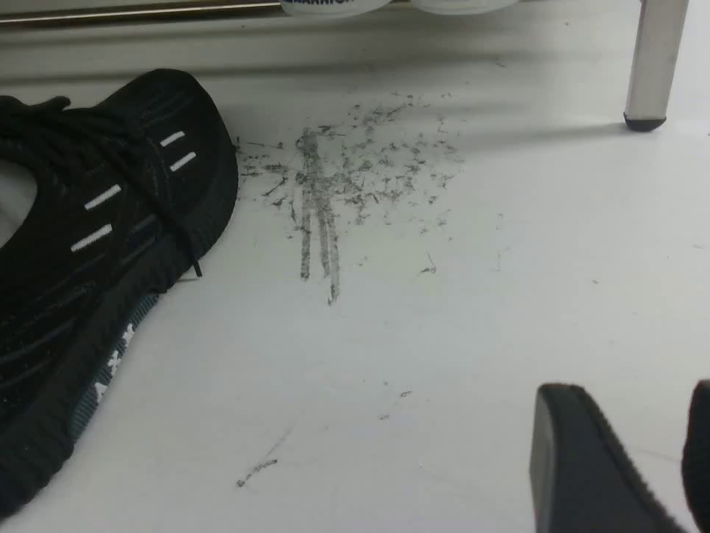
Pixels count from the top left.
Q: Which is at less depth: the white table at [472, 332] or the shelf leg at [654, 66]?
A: Looks like the white table.
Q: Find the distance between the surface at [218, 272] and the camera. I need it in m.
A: Its depth is about 0.331 m.
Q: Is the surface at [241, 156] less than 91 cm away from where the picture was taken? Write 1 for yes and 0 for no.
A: 1
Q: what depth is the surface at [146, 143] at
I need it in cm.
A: 31.5 cm.
